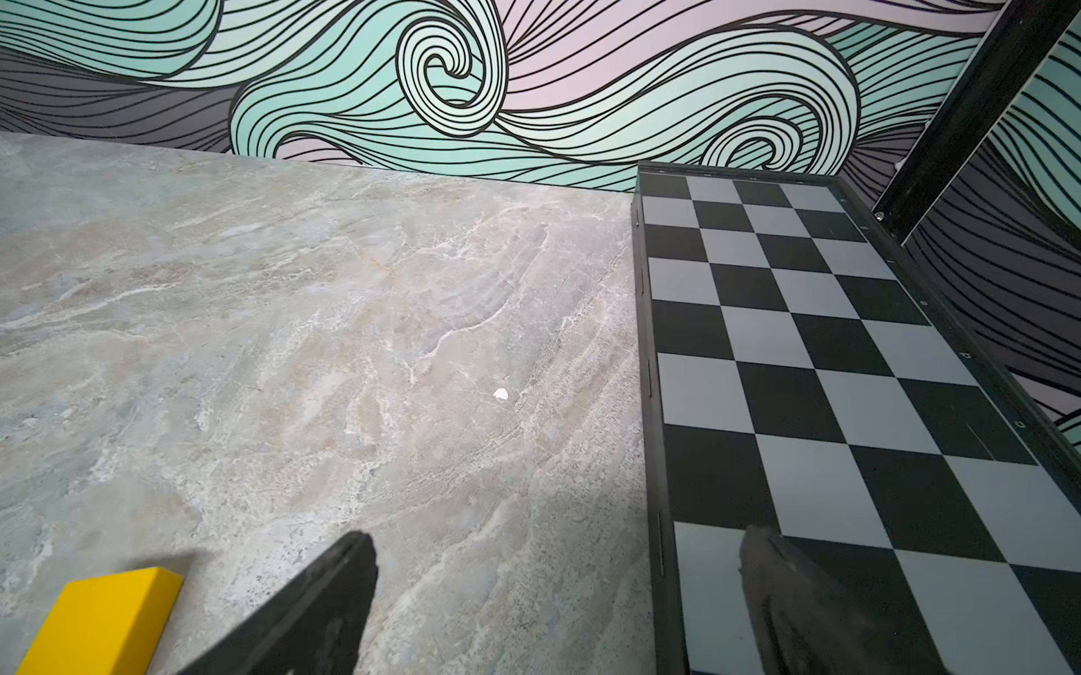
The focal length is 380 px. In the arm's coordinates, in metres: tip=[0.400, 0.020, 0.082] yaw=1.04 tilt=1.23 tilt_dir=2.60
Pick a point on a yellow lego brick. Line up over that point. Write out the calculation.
Yellow lego brick: pixel (107, 620)
Where the gripper would land: (546, 613)
Error right in the image ≈ -0.159 m
Error up in the image ≈ -0.006 m
Image right, in the arm's axes = (cos(yaw), sin(yaw)) = (cos(1.04), sin(1.04)) = (0.506, 0.862)
Image up, in the arm's axes = (-sin(yaw), cos(yaw)) = (-0.862, 0.506)
Move = error right × image right + error up × image up = -0.159 × (0.506, 0.862) + (-0.006) × (-0.862, 0.506) = (-0.075, -0.140) m
Goal = tip + move = (0.400, 0.020) + (-0.075, -0.140) = (0.325, -0.120) m
Distance to move = √((-0.075)² + (-0.140)²) = 0.159 m
Lined up before the move (within 0.02 m)? 0.159 ≥ 0.02, so no
